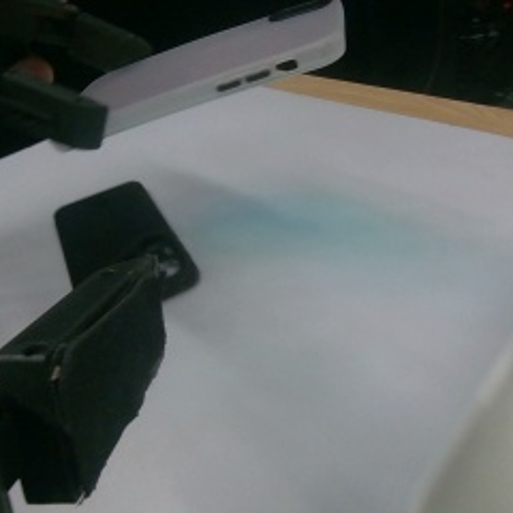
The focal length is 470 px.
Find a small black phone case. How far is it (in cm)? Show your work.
Pixel: (118, 242)
Edges: (68, 270), (173, 231)
Apparent size = √((173 - 68)² + (270 - 231)²) = 112 px
Actual size ≈ 7.6 cm
Depth = focal length × actual size / apparent size = 470 × 7.6 / 112 = 31.9 cm
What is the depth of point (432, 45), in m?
1.440
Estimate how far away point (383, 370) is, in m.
0.237
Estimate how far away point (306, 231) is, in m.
0.337
